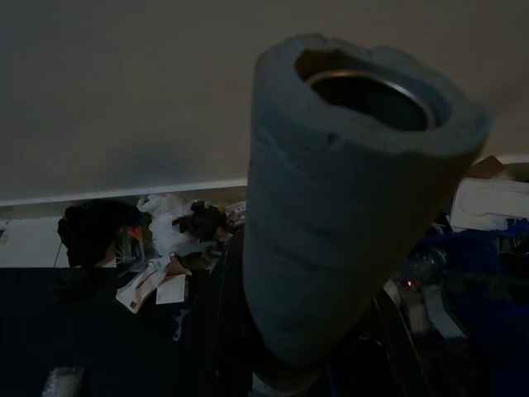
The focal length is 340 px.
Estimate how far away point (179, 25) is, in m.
0.40
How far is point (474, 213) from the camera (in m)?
0.62
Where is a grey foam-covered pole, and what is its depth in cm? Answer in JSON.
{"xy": [364, 189], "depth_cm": 4.8}
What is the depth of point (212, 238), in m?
0.70
